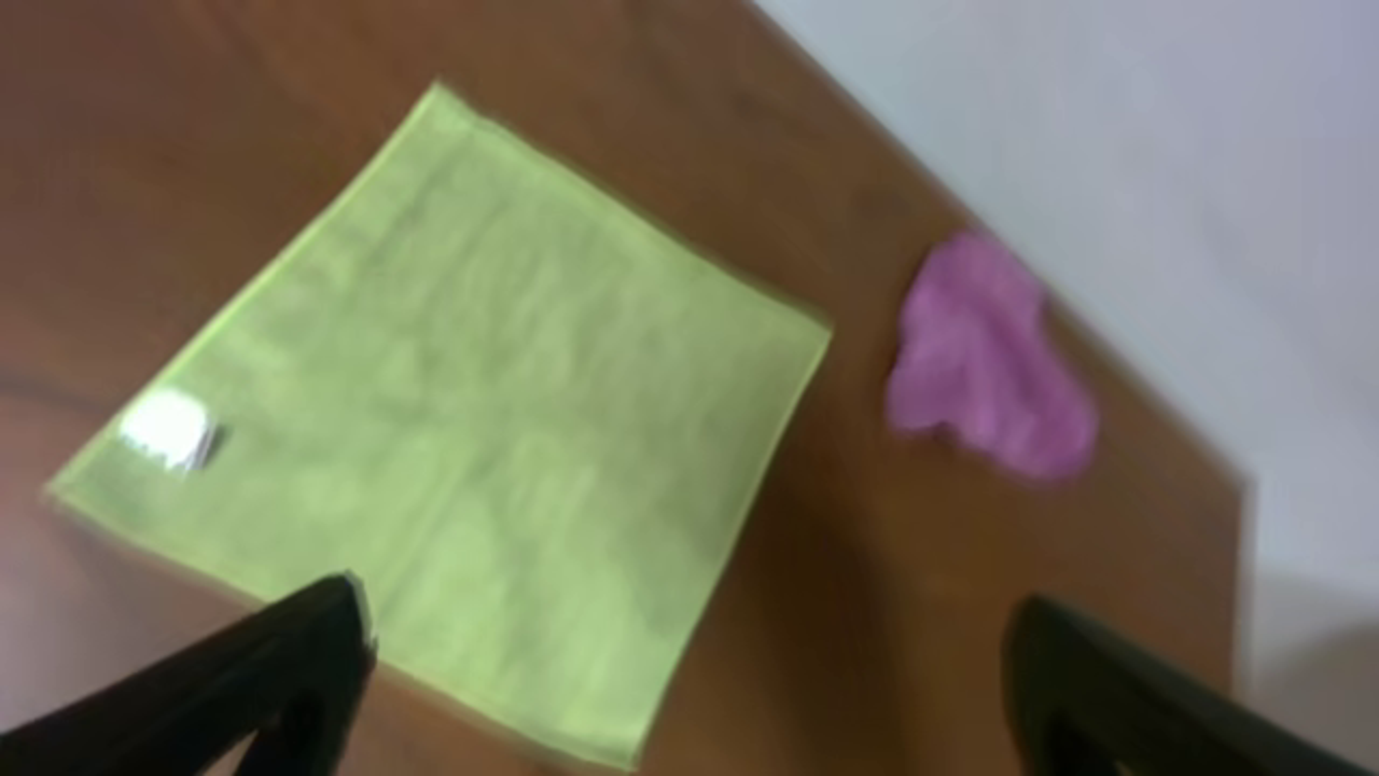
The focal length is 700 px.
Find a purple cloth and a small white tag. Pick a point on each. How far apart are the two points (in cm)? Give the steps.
Purple cloth: at (983, 384), depth ≈ 54.6 cm
Small white tag: at (164, 427), depth ≈ 32.2 cm
Offset across the image ≈ 47.6 cm
Depth offset = 54.6 - 32.2 = 22.4 cm
Straight-line distance = sqrt(offset across the image^2 + depth offset^2) = sqrt(47.6^2 + 22.4^2) = 52.6 cm
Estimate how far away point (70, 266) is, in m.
0.323
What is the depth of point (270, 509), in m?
0.332
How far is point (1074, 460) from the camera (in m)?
0.591
